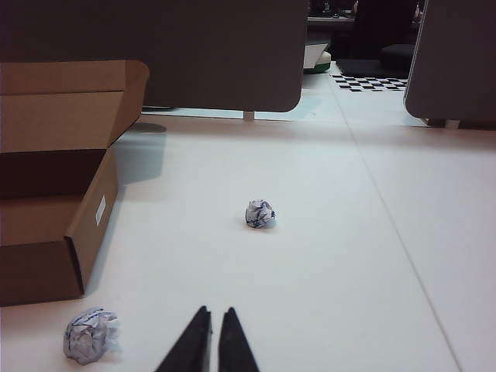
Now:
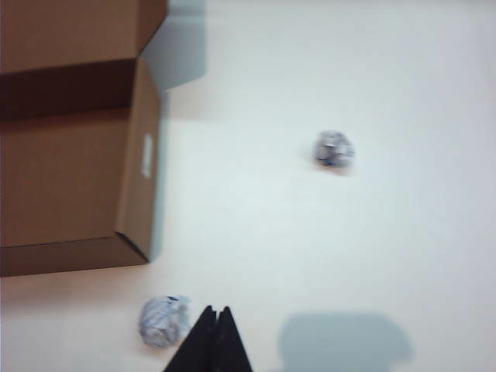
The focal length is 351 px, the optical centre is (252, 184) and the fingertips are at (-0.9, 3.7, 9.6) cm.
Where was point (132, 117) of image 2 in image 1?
[94, 179]
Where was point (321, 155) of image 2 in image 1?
[248, 217]
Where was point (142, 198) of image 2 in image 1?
[91, 235]
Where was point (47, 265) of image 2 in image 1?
out of view
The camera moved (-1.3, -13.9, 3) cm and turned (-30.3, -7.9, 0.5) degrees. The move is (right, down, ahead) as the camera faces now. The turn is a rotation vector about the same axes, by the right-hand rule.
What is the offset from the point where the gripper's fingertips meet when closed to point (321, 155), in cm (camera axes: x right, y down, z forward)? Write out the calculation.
Match in image 1: (248, 217)
Lens distortion: small
Corrected for the turn = (248, 217) rotated by (30.3, 7.9, -0.5) degrees = (299, 20)
Disparity in y = 20 - 155 = -135 px
Pixels from centre = 20 - 184 = -164 px
Depth = (focal length * move down - pixels from centre * move ahead) / disparity = (351 * (-13.9) - (-164) * 3) / (-135) = (-4878.9 - (-492)) / (-135) = -4386.9 / (-135) = 32.5 cm
Right of the camera = (x - centre x) * depth / focal length = (321 - 252) * 32.5 / 351 = 6.4 cm
Down from the camera = (y - centre y) * depth / focal length = (155 - 184) * 32.5 / 351 = -2.7 cm
Offset = (right, down, depth) - fingertips = (6.4, -2.7, 32.5) - (-0.9, 3.7, 9.6) = (7.3, -6.4, 22.9) cm
Between the fingers? no
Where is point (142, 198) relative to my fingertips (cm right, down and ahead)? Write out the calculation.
Match in image 1: (91, 235)
Lens distortion: small
Corrected for the turn = (91, 235) rotated by (30.3, 7.9, -0.5) degrees = (139, 45)
Disparity in y = 45 - 198 = -153 px
Pixels from centre = 45 - 184 = -139 px
Depth = (focal length * move down - pixels from centre * move ahead) / disparity = (351 * (-13.9) - (-139) * 3) / (-153) = (-4878.9 - (-417)) / (-153) = -4461.9 / (-153) = 29.2 cm
Right of the camera = (x - centre x) * depth / focal length = (142 - 252) * 29.2 / 351 = -9.2 cm
Down from the camera = (y - centre y) * depth / focal length = (198 - 184) * 29.2 / 351 = 1.2 cm
Offset = (right, down, depth) - fingertips = (-9.2, 1.2, 29.2) - (-0.9, 3.7, 9.6) = (-8.3, -2.5, 19.6) cm
Between the fingers? no
